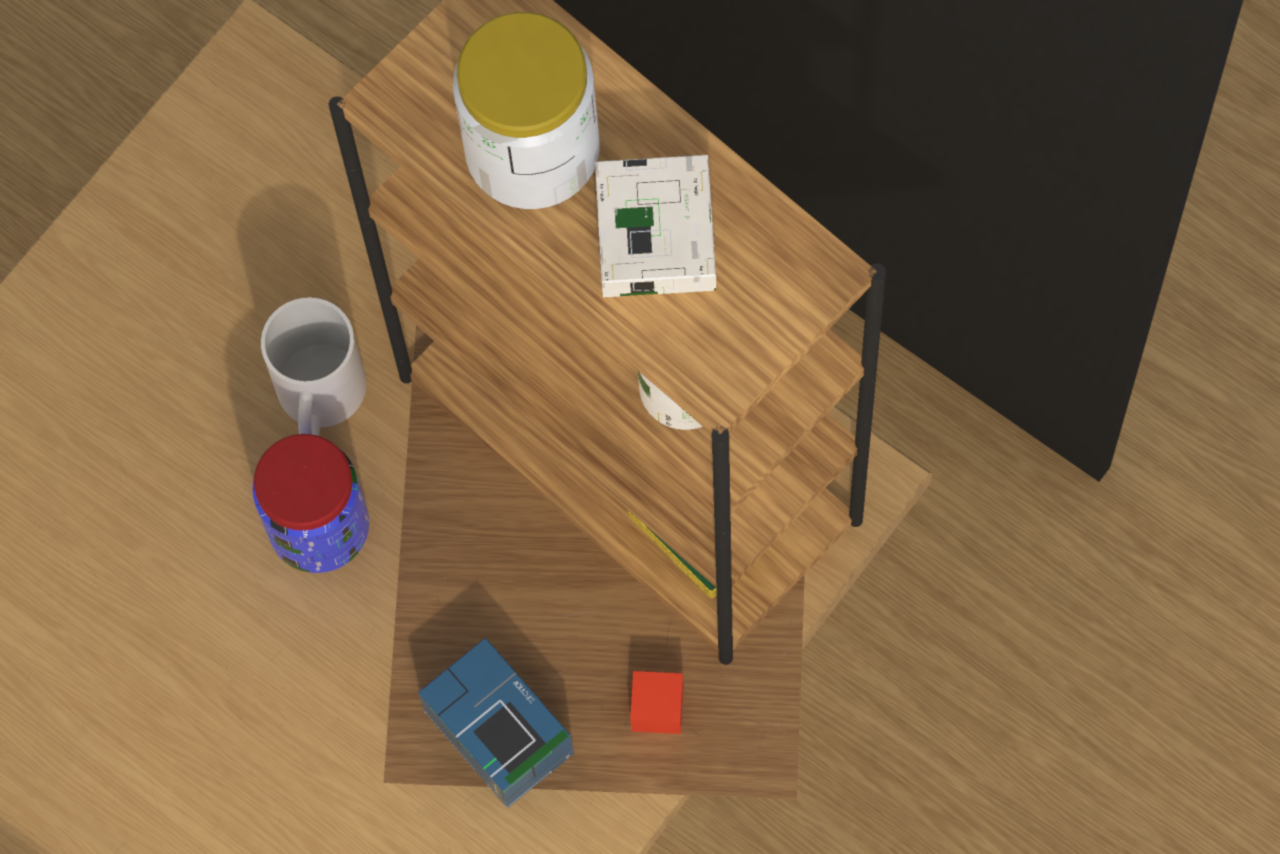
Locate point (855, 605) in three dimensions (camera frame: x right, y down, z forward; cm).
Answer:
(21.9, 18.1, 383.9)

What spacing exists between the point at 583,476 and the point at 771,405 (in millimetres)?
384

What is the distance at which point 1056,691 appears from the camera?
380.4 cm

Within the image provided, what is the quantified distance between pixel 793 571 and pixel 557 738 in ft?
0.77

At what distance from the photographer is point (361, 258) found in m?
3.06

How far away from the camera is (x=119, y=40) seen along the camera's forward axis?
406.8 centimetres

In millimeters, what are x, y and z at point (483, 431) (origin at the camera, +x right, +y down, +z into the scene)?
(-124, 4, 2995)

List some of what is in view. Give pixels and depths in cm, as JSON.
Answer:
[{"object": "block", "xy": [657, 702], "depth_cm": 289.5}]

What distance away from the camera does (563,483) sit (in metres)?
2.98

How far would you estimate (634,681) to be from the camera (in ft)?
9.52

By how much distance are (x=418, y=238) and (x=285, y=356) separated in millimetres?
376

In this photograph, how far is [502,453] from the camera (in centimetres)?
298.9

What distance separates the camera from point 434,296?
2846 millimetres

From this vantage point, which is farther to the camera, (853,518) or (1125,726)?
(1125,726)

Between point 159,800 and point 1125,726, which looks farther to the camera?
point 1125,726

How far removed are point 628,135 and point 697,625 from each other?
558mm

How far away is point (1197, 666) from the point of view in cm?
380.8
